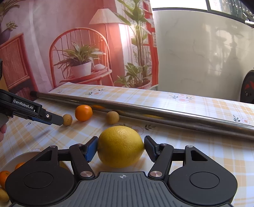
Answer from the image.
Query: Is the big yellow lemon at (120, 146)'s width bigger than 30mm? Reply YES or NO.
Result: YES
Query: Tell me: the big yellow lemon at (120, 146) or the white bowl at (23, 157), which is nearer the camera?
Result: the big yellow lemon
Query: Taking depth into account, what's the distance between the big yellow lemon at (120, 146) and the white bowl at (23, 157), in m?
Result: about 0.179m
